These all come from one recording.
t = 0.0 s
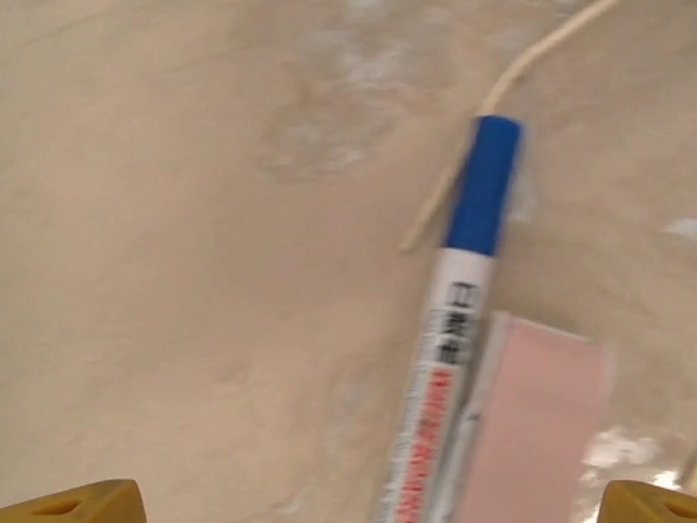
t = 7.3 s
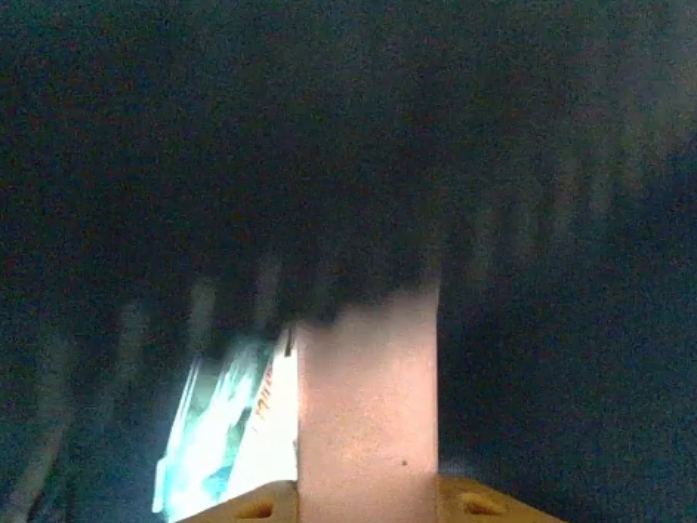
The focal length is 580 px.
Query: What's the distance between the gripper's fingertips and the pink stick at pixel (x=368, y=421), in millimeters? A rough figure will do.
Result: Measured at the fingertips, my distance to the pink stick at pixel (x=368, y=421) is 19 mm.
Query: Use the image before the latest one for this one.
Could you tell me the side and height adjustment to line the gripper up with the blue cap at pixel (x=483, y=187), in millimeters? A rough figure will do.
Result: To aim the arm at the blue cap at pixel (x=483, y=187), jog it 26 mm right and 35 mm up.
